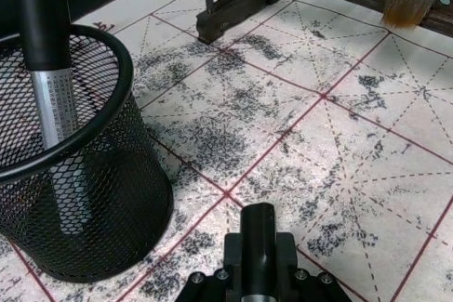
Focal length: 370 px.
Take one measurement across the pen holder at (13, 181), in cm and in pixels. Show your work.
Real size ≈ 12.5 cm
Edge pixels: (10, 36), (88, 280)
Size in the image = √((88 - 10)² + (280 - 36)²) = 256 px
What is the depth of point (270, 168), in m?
0.223
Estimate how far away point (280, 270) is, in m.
0.141
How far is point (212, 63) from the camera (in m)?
0.296
